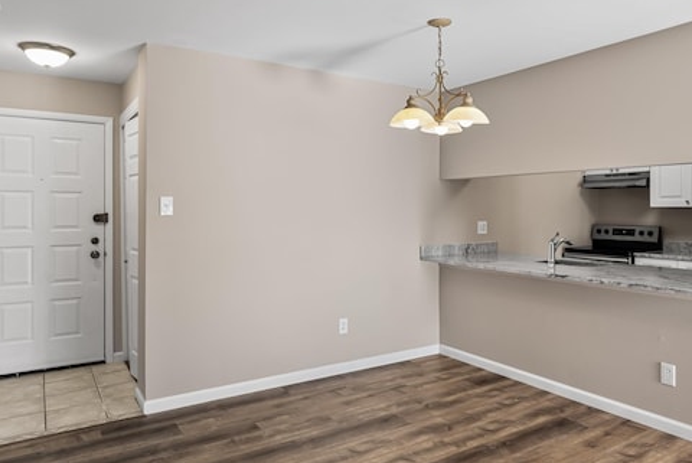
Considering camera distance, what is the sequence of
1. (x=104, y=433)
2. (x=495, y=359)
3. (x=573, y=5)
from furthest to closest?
(x=495, y=359) > (x=104, y=433) > (x=573, y=5)

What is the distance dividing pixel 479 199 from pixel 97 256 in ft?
11.2

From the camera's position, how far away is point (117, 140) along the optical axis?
4692mm

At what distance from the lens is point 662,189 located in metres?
3.65

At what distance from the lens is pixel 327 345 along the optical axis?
4.30 m

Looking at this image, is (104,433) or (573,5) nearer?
(573,5)

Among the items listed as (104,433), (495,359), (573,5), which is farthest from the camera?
(495,359)

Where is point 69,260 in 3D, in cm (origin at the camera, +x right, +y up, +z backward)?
(-230, -24, -459)

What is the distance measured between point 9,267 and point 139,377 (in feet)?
5.18

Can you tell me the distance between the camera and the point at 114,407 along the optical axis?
3.70 m

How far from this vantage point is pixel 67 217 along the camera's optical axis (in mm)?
4566

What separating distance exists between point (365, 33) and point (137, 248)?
7.20 ft

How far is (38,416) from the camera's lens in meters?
3.57

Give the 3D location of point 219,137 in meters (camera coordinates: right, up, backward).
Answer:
(-0.89, 0.67, -3.79)

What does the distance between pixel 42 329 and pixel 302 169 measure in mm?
2522

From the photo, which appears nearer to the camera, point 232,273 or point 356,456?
point 356,456

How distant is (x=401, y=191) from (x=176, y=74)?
6.72 feet

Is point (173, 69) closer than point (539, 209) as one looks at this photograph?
Yes

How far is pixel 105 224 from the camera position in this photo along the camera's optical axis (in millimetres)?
4699

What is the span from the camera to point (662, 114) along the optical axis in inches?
120

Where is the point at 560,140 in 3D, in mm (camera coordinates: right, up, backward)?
(1549, 657, -3704)

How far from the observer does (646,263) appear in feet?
13.9

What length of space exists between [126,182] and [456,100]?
298 cm
